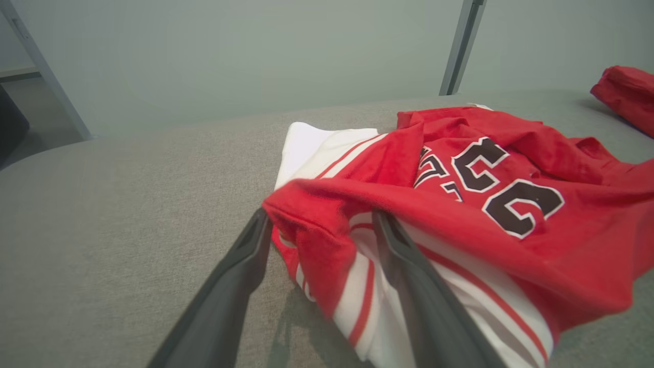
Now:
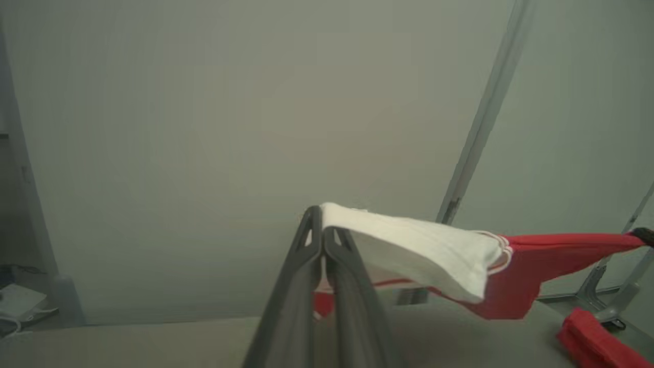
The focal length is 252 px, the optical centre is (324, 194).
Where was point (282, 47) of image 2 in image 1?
out of view
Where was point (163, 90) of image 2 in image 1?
out of view
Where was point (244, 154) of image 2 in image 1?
out of view
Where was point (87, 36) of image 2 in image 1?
out of view
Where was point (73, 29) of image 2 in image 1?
out of view
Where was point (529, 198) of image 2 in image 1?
out of view
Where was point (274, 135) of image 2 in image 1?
out of view
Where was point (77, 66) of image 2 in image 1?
out of view
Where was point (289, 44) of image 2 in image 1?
out of view
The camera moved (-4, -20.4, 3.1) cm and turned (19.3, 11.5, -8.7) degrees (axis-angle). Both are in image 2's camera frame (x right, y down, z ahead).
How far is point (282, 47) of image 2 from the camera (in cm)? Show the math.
In image 1: out of view, so can't triangulate
Estimated depth ≈ 35.2 cm
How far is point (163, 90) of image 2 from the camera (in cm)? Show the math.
In image 1: out of view, so can't triangulate
Estimated depth ≈ 34.3 cm
